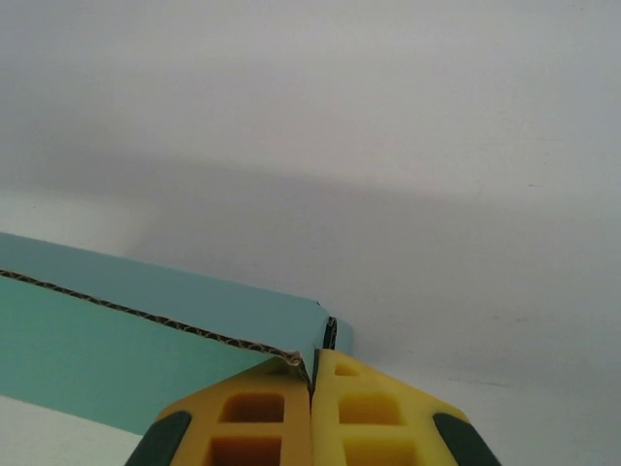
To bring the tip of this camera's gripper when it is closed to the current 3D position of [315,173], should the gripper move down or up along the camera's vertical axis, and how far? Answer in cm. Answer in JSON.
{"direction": "up", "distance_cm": 7.3}

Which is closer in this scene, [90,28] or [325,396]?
[325,396]

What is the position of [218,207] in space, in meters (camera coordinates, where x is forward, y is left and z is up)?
(0.241, 0.060, 0.016)

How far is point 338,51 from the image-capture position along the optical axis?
27.1cm

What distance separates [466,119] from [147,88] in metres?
0.23

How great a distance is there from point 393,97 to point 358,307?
5.56 inches

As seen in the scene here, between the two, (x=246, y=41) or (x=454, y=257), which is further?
(x=246, y=41)

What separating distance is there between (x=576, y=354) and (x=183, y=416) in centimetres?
20.1

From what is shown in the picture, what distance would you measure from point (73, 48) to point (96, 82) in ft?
0.15

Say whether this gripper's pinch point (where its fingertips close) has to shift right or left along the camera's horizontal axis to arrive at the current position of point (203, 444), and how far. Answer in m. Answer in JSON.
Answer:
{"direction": "left", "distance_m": 0.017}

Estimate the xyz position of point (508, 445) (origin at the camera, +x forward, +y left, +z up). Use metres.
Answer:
(0.179, -0.094, -0.102)

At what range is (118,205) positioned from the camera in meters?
0.25

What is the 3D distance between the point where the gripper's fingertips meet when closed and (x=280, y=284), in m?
0.13

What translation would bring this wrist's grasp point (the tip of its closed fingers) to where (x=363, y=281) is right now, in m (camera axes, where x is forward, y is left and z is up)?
(0.120, -0.028, 0.008)

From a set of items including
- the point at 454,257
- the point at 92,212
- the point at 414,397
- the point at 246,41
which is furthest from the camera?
the point at 246,41

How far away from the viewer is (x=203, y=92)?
274 millimetres

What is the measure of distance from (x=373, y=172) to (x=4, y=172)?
26.3cm

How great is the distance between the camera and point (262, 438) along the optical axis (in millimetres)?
59

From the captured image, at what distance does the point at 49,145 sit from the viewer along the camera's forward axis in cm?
27.5

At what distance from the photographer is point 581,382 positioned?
0.18 metres

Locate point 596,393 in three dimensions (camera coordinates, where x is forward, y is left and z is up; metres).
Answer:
(0.182, -0.138, -0.078)

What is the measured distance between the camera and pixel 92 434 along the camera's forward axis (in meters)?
0.20

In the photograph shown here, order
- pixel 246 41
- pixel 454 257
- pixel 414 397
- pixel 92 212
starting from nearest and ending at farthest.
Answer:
1. pixel 414 397
2. pixel 454 257
3. pixel 92 212
4. pixel 246 41

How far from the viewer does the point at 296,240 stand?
8.94 inches

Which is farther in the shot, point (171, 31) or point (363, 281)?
point (171, 31)

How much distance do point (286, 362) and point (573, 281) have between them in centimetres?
18.9

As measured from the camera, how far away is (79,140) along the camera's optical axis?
0.27m
